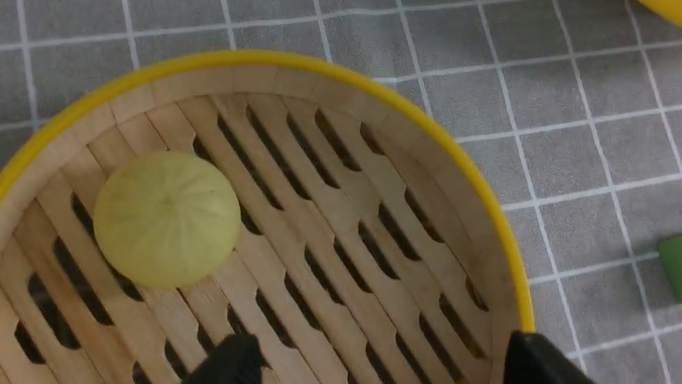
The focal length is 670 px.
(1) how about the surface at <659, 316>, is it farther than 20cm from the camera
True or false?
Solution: true
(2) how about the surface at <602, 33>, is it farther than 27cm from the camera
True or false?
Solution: true
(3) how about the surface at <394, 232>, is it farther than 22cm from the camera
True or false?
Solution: true
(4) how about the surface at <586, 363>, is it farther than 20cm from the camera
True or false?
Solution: true
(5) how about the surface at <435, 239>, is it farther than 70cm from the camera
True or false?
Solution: false
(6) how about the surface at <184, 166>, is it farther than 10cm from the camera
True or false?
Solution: true
